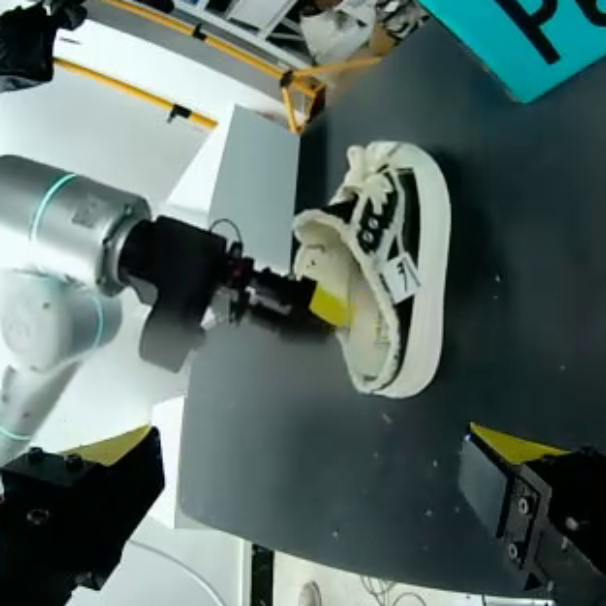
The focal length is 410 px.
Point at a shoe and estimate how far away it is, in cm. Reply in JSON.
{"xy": [374, 248], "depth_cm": 33.4}
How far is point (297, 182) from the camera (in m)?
0.675
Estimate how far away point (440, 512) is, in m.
0.281
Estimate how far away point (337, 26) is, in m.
2.094
